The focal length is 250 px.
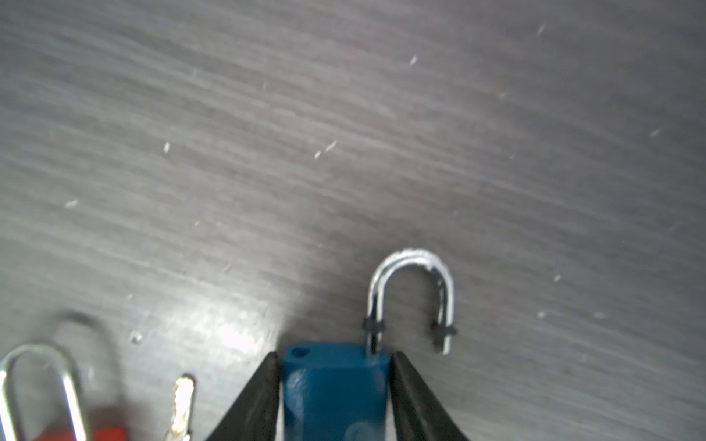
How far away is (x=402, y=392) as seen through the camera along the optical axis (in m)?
0.078

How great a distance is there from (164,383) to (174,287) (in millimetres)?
38

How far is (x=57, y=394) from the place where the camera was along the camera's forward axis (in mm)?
101

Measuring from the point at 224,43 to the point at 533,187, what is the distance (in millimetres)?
121

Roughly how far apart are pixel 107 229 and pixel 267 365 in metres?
0.078

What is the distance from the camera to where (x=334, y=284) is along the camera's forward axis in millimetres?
95

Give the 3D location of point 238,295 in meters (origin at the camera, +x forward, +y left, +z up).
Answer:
(0.096, 0.038, -0.027)

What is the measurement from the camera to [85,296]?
0.097 meters

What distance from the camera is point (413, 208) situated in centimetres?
9.2

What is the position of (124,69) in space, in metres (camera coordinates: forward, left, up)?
(0.089, 0.077, 0.052)

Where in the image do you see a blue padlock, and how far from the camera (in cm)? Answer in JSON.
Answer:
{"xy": [335, 390], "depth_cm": 7.9}

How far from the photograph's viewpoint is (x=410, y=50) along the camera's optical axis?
8.7cm

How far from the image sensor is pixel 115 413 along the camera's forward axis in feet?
0.333

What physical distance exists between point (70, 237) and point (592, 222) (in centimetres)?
19.7

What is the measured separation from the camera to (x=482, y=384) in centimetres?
9.7
